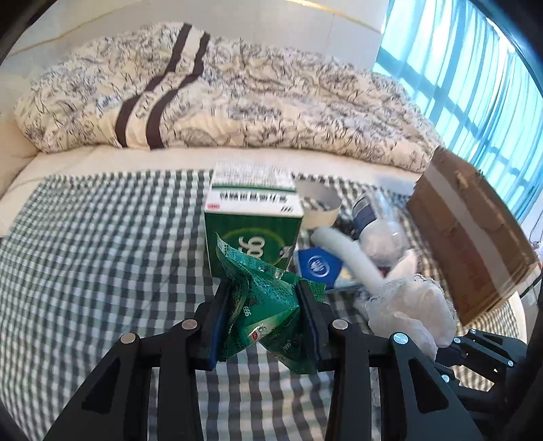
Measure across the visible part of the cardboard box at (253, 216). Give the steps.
Physical size ~ 7.5 cm
Edges: (205, 220), (303, 213)
Apparent size = sqrt((303 - 205)**2 + (220 - 213)**2) = 98 px
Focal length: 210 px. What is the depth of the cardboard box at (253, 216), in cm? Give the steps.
Depth = focal length * physical size / apparent size = 210 * 7.5 / 98 = 16.1 cm
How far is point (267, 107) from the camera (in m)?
0.409
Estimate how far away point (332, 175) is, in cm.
38.7
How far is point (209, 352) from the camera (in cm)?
6.7
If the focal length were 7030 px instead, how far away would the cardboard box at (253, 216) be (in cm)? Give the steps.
Depth = focal length * physical size / apparent size = 7030 * 7.5 / 98 = 538.0 cm
